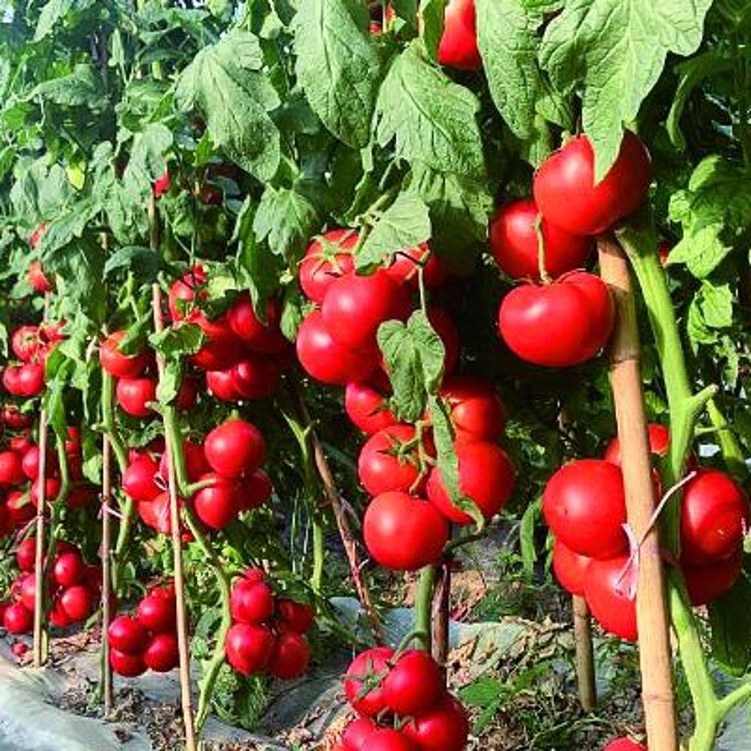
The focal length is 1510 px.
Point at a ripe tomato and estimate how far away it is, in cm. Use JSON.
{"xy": [586, 194], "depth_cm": 101.7}
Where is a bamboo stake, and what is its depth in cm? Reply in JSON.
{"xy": [107, 573], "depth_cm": 228.4}
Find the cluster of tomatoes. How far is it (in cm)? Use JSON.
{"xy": [562, 250], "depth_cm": 107.9}
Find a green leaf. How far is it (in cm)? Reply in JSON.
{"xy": [235, 102], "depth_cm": 131.6}
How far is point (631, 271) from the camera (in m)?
1.074
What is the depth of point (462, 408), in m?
1.200
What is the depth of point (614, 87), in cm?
96.6
